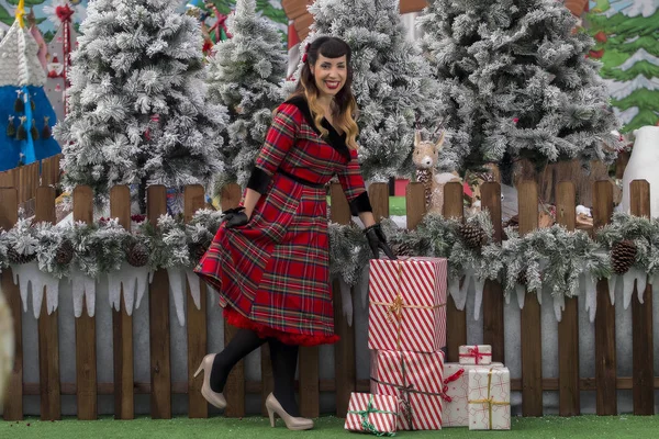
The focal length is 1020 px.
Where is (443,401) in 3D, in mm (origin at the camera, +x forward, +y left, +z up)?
(4637, -516, -825)

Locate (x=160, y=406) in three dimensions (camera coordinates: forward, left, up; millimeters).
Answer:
(4867, 803, -892)

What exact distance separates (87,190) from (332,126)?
1212 mm

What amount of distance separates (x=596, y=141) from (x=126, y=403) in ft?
10.2

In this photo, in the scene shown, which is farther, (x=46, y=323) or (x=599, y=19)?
(x=599, y=19)

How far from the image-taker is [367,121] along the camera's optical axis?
564 centimetres

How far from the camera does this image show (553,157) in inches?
232

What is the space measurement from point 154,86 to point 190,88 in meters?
0.25

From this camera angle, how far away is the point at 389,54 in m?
5.77

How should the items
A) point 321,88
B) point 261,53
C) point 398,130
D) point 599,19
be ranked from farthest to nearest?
point 599,19
point 261,53
point 398,130
point 321,88

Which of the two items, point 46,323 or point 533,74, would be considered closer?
point 46,323

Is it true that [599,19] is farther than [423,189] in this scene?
Yes

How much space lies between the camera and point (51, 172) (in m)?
8.45

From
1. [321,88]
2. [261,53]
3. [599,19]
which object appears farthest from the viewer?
[599,19]

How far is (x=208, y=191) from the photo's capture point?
20.2 feet

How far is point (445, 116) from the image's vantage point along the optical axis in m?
6.20

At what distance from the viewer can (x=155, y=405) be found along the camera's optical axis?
4.86 m

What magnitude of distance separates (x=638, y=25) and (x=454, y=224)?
1379 cm

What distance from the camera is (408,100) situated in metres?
5.75

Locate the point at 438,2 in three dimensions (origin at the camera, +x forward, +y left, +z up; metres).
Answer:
(6.26, -0.67, 1.33)

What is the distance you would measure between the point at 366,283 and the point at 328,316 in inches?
13.1

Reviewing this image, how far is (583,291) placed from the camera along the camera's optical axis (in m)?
4.86

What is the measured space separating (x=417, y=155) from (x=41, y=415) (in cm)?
240
